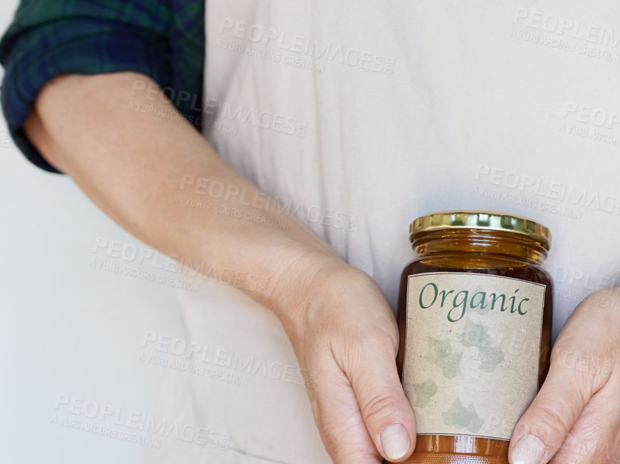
- Measure the gold metal jar lid at (481, 224) for me, longest side. Measure in centimetres.
- Around 6.4 cm.
- Would you mind estimating how wide the paper label on jar at (471, 352) is (centimetres)?
- Around 6.3 cm.
